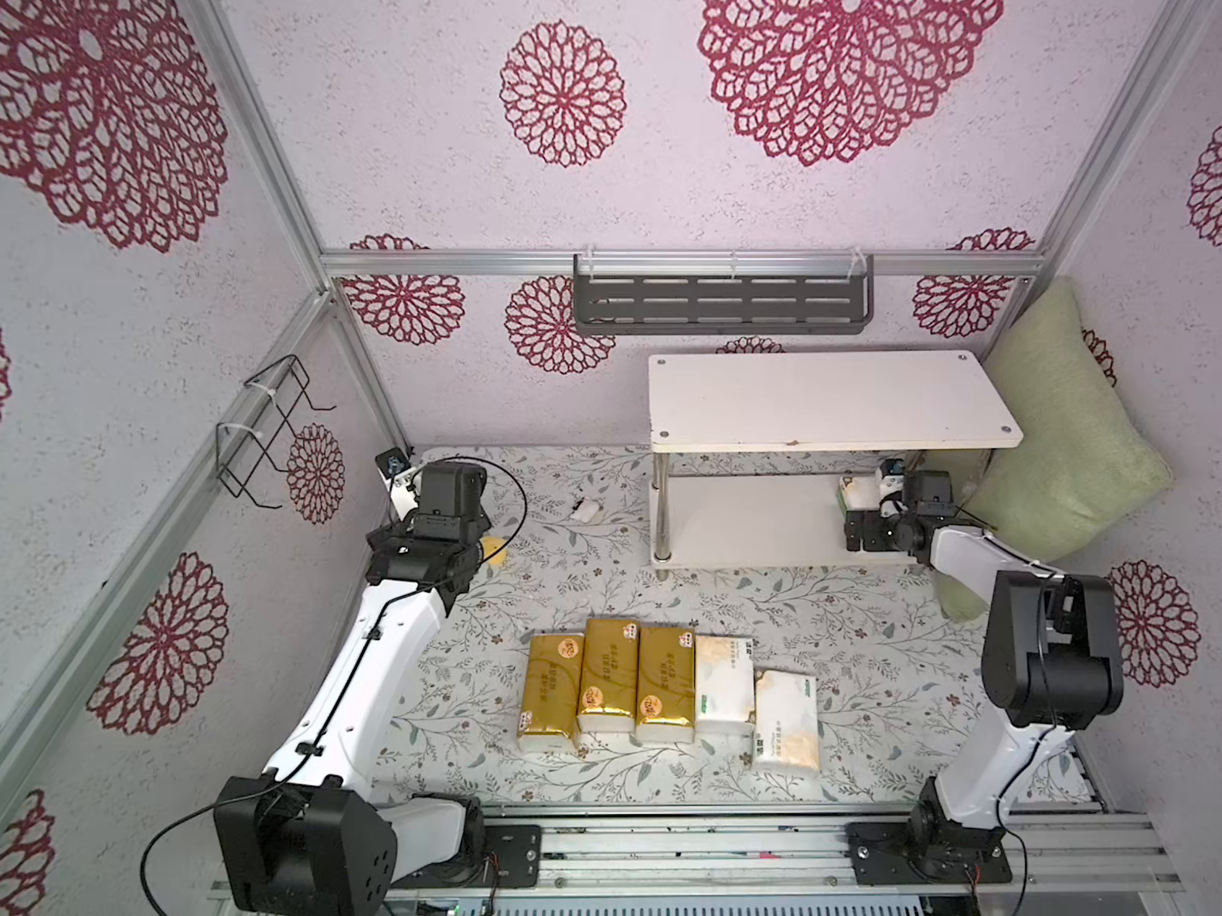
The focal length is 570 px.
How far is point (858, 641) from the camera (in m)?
0.96
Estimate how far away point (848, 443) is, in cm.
76.5
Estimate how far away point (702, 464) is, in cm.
121.9
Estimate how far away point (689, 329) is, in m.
0.95
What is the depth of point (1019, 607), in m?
0.52
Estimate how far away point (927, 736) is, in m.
0.86
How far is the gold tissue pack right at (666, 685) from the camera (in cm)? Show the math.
Physical size ≈ 8.2 cm
Opposite edges: (638, 684), (695, 686)
Size in pixels = √((695 - 638)² + (686 - 684)²) = 57 px
Depth = focal length × physical size / size in pixels = 570 × 8.2 / 57 = 82.0 cm
